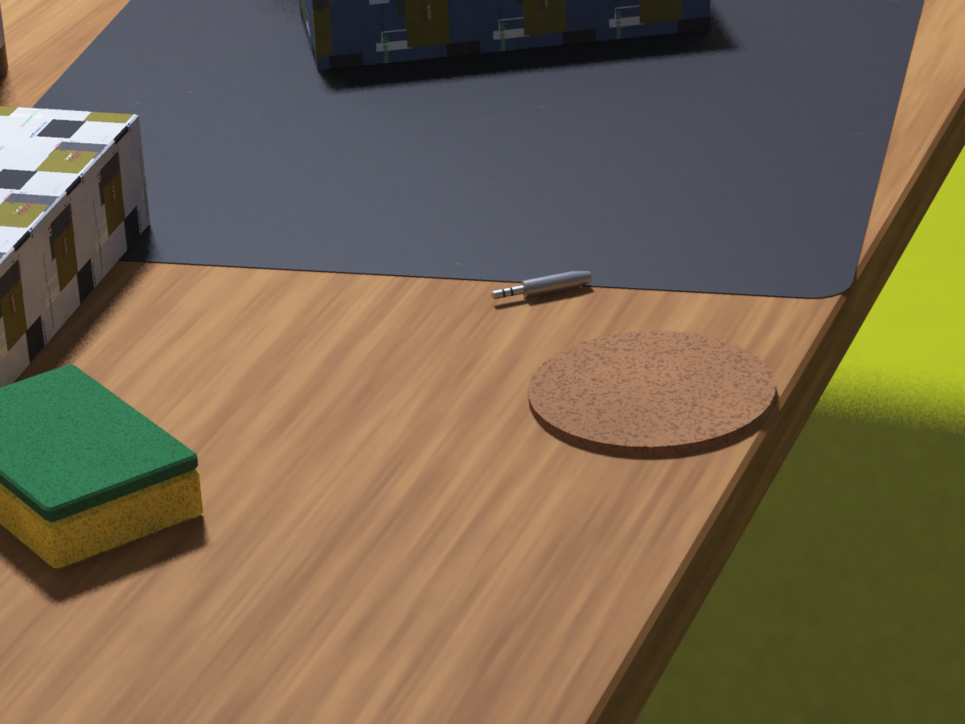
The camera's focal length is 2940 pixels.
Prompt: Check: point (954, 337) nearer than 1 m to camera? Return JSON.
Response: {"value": false}

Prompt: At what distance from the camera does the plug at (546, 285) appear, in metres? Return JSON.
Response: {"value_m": 1.22}

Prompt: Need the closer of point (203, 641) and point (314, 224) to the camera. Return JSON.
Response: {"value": "point (203, 641)"}

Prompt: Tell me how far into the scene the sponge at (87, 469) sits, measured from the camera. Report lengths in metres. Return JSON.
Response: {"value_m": 1.05}

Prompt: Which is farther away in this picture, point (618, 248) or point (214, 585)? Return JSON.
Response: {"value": "point (618, 248)"}

